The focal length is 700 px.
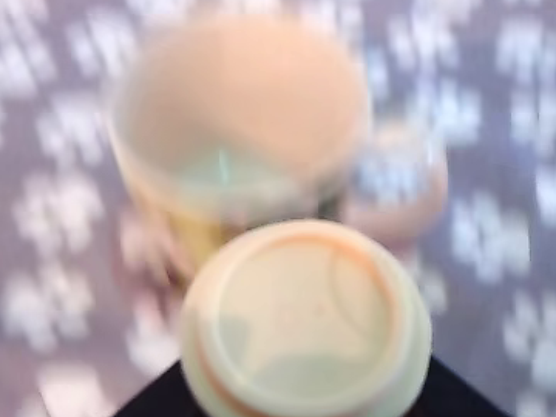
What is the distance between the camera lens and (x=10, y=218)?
0.915ft

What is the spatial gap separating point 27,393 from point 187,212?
0.10 metres

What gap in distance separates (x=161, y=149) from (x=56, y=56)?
128 millimetres

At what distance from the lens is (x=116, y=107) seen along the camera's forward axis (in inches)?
8.45

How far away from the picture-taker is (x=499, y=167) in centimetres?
29.8

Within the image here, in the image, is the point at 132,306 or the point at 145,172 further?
the point at 132,306

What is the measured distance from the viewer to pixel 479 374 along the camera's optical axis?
9.81 inches

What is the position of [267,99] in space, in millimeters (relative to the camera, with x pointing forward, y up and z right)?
(248, 39, -4)

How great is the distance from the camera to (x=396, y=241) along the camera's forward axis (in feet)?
0.91

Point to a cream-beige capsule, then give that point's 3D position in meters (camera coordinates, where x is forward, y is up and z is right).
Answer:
(305, 334), at (0.097, -0.017, 0.004)

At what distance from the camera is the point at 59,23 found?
1.108 feet

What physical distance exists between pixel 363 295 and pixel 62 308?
185 millimetres

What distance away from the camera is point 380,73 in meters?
0.33

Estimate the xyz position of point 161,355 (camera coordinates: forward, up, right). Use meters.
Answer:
(0.245, -0.051, -0.041)

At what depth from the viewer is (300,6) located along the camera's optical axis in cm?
34.8

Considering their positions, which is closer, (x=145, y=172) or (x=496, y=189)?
(x=145, y=172)

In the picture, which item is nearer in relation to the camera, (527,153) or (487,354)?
(487,354)

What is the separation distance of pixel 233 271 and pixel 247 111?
155 mm
